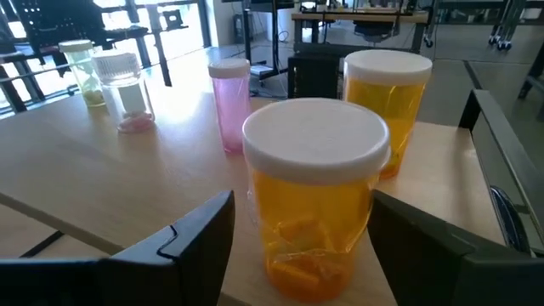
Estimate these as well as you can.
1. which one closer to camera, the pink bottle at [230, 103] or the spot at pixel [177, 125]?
The pink bottle at [230, 103] sits closer.
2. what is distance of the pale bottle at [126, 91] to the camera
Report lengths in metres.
The pale bottle at [126, 91] sits about 0.217 metres away.
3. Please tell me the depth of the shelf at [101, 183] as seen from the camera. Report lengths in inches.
Roughly 6.7 inches from the viewpoint.
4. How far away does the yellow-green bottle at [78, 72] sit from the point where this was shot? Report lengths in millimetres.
Depth: 266 millimetres.
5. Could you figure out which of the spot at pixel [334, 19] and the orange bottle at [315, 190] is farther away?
That's the spot at pixel [334, 19].
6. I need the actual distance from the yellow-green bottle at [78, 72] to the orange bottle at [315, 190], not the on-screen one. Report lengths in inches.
Around 11.6 inches, point to point.
